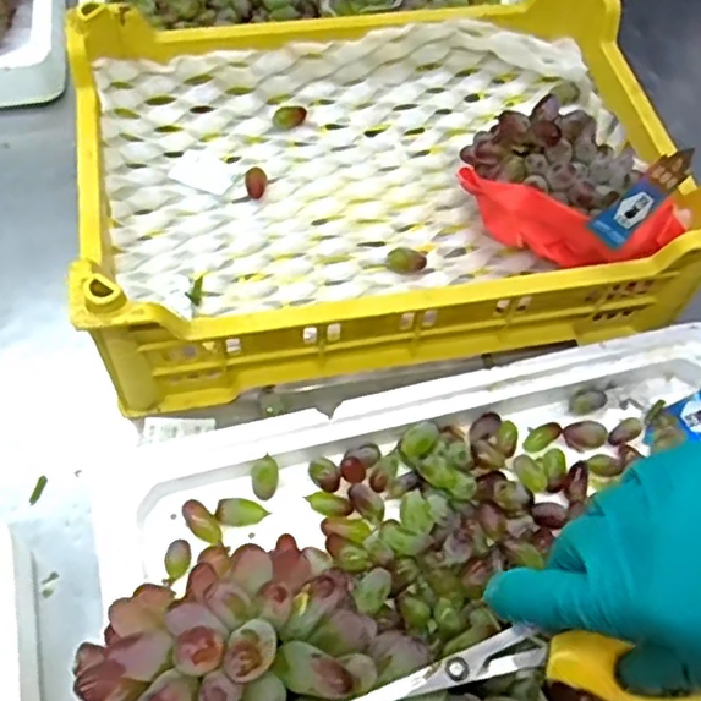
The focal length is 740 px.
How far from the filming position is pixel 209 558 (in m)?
0.359

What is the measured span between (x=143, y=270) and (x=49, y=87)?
27.2cm

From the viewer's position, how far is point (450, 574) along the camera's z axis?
485mm

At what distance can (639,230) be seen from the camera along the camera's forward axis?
0.531 metres

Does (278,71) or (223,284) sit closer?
(223,284)

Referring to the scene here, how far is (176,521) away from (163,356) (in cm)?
11.4

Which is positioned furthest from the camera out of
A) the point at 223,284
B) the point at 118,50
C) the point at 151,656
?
the point at 118,50

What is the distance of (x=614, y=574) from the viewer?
0.236 meters

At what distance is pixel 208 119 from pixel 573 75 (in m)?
0.343

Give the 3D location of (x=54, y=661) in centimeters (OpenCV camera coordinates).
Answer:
(-19.1, 20.0, 48.4)

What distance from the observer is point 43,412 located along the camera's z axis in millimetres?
566

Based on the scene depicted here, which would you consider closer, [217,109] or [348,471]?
[348,471]

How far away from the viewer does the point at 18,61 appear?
70.0cm

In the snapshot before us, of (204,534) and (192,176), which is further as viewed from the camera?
(192,176)

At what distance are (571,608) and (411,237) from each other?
0.403 m

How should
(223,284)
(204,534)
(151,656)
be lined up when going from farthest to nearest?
(223,284) → (204,534) → (151,656)

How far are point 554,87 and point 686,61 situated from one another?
238 mm

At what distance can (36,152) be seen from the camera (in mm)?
694

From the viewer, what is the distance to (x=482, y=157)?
22.33 inches

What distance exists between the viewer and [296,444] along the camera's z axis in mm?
514

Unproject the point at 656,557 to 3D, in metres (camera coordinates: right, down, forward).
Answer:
(0.094, 0.064, 0.231)

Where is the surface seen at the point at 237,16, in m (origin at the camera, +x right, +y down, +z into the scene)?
(-0.118, -0.350, 0.769)

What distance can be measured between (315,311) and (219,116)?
259 mm
